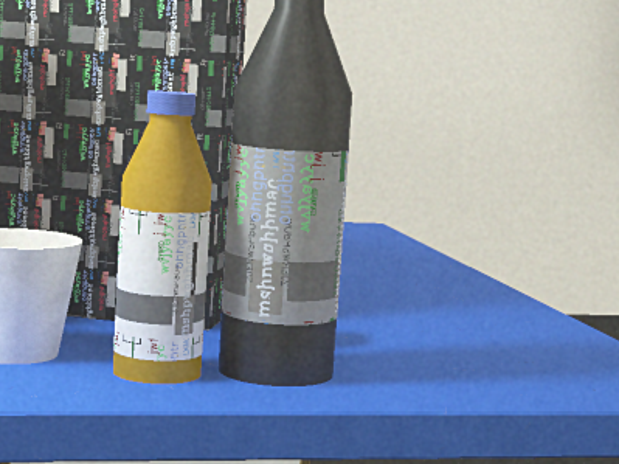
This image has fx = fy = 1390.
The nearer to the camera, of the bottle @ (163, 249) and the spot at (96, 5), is the bottle @ (163, 249).
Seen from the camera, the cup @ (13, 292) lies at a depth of 88 cm.
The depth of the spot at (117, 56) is 101 cm.
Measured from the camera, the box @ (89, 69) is 102 cm away.
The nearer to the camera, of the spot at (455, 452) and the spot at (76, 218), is the spot at (455, 452).
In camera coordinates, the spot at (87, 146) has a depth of 103 cm.
